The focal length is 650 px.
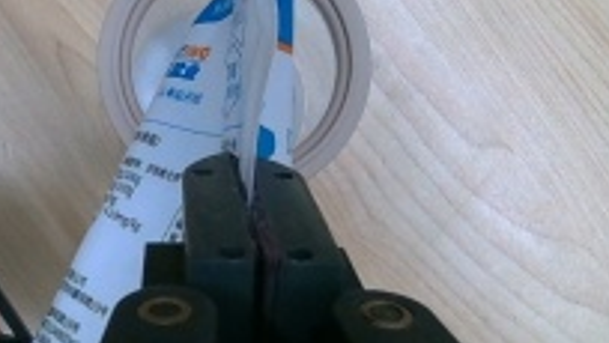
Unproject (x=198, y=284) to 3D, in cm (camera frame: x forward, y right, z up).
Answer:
(8.0, -1.3, -1.4)

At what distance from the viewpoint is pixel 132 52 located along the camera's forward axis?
0.185 meters

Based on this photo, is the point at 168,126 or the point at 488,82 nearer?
the point at 168,126

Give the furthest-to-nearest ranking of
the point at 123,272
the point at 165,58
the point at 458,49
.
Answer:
the point at 458,49
the point at 165,58
the point at 123,272

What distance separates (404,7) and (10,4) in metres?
0.169

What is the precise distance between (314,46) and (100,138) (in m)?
0.117

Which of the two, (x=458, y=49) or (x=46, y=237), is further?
(x=458, y=49)

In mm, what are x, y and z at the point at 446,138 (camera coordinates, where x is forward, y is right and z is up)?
(297, 59, 14)

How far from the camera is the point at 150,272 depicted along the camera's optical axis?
8.8cm

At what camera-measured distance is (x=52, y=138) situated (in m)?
0.263

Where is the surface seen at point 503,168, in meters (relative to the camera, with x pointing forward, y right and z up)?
(0.302, 0.084, 0.001)

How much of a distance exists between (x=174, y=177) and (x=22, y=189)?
0.142 metres

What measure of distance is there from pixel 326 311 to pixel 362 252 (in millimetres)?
211

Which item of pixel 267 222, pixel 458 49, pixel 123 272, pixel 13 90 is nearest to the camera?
pixel 267 222

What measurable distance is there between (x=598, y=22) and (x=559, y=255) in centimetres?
10.3

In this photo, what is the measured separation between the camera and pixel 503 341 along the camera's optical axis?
301 mm

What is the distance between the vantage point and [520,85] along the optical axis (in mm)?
304

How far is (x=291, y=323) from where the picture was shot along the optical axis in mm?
82

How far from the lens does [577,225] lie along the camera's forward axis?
1.011ft

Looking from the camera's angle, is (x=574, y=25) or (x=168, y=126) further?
(x=574, y=25)

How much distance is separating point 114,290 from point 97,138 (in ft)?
0.472

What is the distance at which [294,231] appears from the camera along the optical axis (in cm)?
8.9

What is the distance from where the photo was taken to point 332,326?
7.6 centimetres
